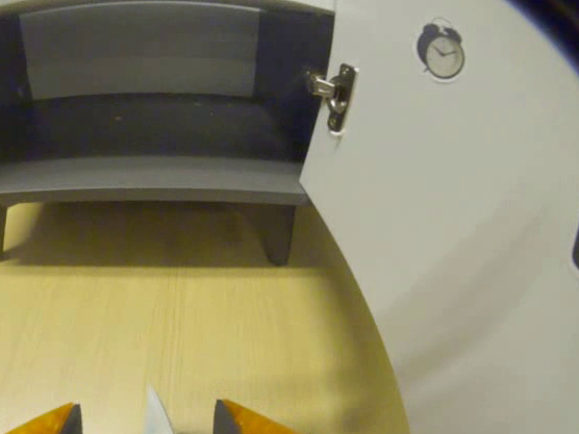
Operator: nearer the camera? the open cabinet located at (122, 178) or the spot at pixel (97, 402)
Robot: spot at pixel (97, 402)
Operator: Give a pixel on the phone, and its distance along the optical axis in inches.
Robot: Not in frame
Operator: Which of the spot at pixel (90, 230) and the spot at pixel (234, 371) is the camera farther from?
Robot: spot at pixel (90, 230)
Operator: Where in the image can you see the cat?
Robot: Not in this picture
